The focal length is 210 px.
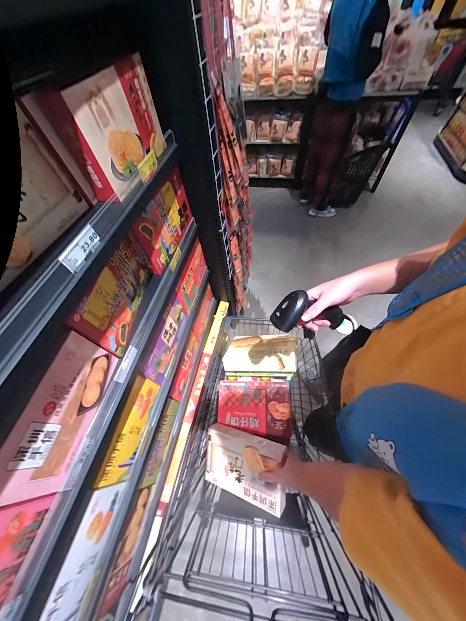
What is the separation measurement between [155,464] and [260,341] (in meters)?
0.64

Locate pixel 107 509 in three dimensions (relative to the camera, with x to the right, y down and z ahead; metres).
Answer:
(-0.331, 0.527, 0.559)

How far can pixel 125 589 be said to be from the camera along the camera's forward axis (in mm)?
717

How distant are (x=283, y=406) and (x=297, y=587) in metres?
0.42

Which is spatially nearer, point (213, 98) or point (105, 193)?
point (105, 193)

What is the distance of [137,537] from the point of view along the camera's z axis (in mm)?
743

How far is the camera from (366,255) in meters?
1.97

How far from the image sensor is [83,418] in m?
0.47

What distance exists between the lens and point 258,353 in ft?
2.70

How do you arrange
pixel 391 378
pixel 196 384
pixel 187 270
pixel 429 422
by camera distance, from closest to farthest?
pixel 429 422 < pixel 391 378 < pixel 187 270 < pixel 196 384

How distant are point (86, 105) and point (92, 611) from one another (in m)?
1.18

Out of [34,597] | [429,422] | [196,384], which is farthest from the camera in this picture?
[196,384]

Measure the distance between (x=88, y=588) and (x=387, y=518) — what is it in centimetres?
78.5

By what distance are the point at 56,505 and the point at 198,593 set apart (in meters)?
0.33

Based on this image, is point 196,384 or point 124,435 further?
point 196,384

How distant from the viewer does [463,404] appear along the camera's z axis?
0.614 ft

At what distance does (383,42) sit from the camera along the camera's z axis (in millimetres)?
1517

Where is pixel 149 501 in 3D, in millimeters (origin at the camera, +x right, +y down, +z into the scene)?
(-309, 704, 782)

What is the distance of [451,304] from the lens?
23.4cm

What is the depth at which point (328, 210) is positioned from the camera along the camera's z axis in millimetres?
2398

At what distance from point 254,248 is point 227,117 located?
137.5 cm

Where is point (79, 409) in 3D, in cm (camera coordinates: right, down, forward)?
(-33.9, 21.8, 46.6)

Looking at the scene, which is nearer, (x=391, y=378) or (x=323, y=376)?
(x=391, y=378)
